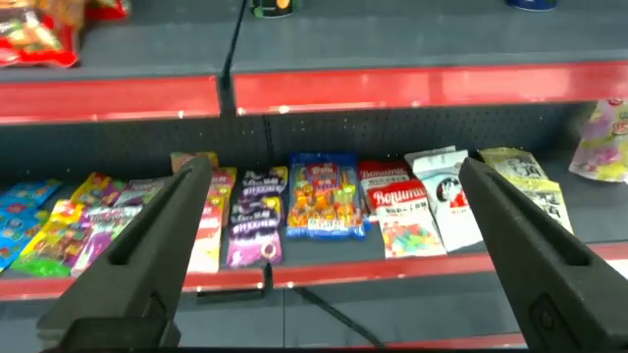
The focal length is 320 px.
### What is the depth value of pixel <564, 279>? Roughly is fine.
Approximately 7 cm.

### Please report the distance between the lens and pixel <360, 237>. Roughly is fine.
Approximately 65 cm.

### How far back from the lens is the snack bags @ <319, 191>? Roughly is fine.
Approximately 71 cm.

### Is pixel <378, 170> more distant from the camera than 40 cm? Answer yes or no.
Yes.

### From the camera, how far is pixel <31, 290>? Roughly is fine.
Approximately 63 cm.

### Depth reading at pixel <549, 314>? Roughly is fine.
Approximately 8 cm.

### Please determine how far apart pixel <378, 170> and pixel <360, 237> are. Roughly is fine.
Approximately 21 cm.

